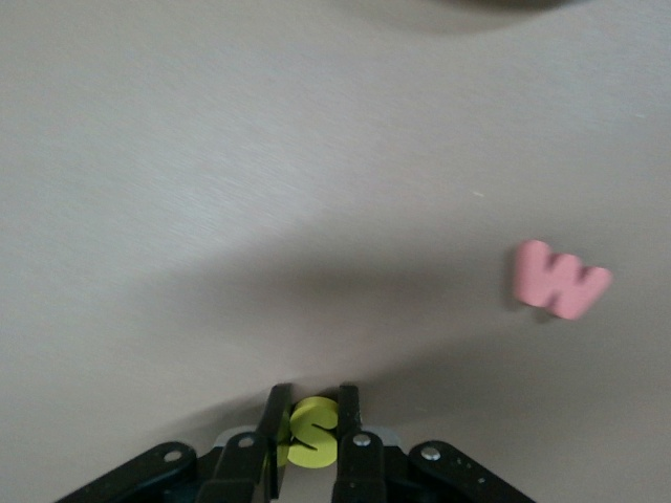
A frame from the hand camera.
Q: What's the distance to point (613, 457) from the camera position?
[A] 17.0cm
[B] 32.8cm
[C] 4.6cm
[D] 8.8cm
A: A
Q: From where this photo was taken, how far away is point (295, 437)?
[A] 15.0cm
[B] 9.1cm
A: A
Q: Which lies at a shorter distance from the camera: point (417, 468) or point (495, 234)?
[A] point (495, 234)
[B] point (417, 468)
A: B
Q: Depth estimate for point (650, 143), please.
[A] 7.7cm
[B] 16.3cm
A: B
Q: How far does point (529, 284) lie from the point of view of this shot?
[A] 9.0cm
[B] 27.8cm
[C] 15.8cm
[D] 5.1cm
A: C
